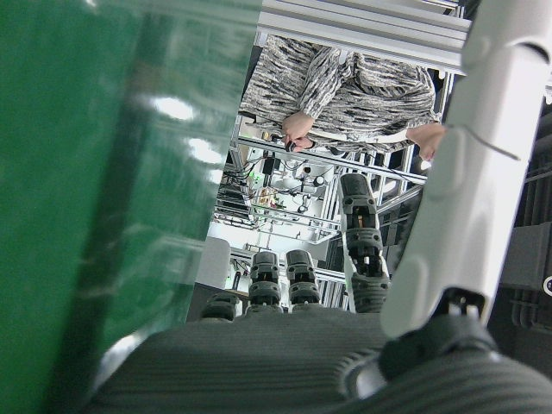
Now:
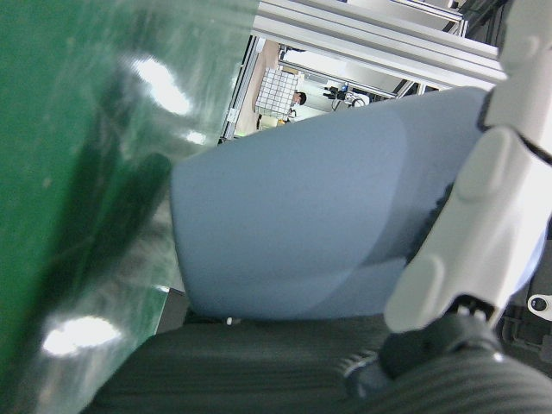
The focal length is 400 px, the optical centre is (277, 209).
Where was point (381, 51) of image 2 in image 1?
[381, 37]
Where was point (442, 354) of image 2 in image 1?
on the gripper
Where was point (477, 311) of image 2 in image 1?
on the gripper
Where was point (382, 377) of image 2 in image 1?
on the gripper
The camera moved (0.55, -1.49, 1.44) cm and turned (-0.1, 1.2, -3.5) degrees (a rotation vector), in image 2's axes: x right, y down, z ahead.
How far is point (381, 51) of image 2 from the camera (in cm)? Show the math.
In image 1: (381, 37)
Lens distortion: small
Without the rotation = (381, 37) rotated by (0.1, -1.2, 3.5) degrees = (382, 44)
Disparity in y = 44 − 51 = -7 px, too small to triangulate
Estimated depth ≈ 49.1 cm
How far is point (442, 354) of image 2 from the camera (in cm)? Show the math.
In image 1: it moves with the camera, so can't triangulate
Estimated depth ≈ 6.6 cm
